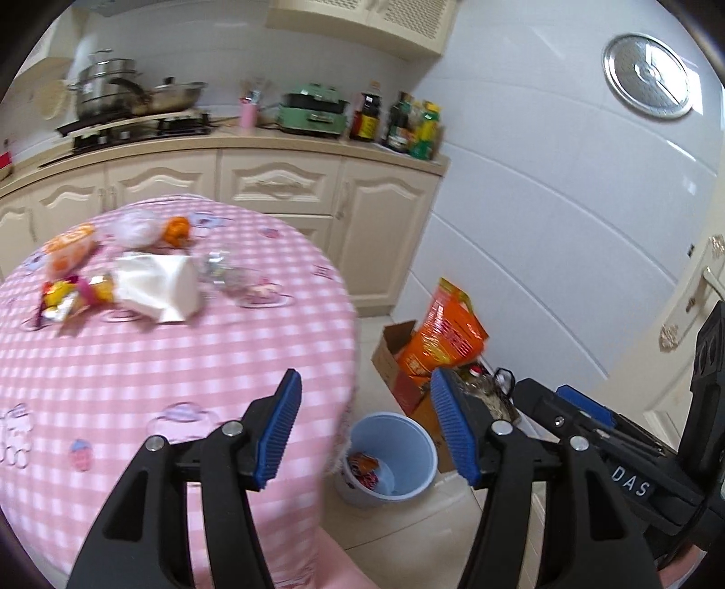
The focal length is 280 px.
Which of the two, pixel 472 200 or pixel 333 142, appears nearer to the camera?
pixel 333 142

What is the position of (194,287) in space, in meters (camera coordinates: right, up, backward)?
(-0.153, 0.015, -0.217)

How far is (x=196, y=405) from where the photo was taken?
161mm

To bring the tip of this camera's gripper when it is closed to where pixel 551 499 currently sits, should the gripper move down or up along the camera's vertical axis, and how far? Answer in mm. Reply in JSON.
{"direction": "down", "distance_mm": 24}

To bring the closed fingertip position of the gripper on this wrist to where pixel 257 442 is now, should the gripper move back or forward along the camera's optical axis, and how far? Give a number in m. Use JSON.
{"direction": "back", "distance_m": 0.058}

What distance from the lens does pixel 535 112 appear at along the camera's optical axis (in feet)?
1.900

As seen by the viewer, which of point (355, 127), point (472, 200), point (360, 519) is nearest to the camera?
point (360, 519)

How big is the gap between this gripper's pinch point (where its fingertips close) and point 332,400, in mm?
79

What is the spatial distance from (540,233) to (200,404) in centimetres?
84.0

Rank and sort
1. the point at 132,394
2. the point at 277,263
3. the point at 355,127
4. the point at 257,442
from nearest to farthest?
the point at 257,442 < the point at 132,394 < the point at 277,263 < the point at 355,127

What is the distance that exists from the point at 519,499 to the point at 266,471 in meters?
0.069

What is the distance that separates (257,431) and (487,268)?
918 mm

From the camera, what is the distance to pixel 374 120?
1.008m

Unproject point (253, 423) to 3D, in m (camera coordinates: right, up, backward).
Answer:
(-0.037, -0.040, -0.081)

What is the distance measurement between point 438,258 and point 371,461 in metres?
0.791

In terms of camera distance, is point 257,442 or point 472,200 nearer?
point 257,442

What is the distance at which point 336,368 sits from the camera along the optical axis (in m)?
0.222

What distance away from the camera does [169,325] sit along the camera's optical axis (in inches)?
8.16

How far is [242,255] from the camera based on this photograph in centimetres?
31.9

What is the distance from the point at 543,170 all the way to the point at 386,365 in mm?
875

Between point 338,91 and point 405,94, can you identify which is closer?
point 405,94

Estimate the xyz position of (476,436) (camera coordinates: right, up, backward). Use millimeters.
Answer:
(34, -41, -75)

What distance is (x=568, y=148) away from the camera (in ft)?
1.709

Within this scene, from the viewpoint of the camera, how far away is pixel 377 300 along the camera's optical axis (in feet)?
4.362

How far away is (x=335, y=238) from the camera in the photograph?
1.027 m

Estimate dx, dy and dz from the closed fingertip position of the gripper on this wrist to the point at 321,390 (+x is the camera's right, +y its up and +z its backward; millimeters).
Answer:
(-32, -30, -70)

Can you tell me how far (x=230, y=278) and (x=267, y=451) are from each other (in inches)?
9.67
